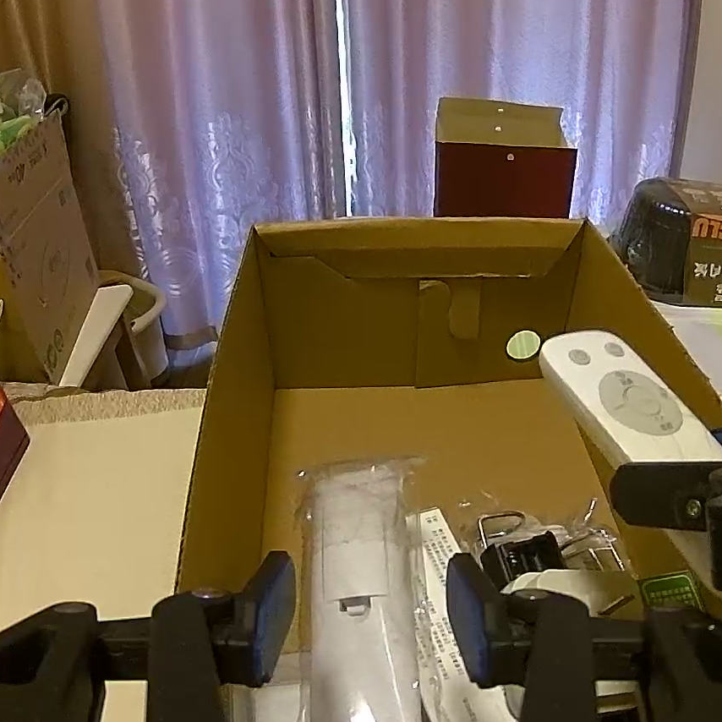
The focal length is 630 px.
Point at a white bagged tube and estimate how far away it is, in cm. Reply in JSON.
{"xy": [358, 549], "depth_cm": 23.6}
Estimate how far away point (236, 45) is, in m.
1.245
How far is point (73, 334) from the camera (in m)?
1.089
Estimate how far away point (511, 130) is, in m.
0.442
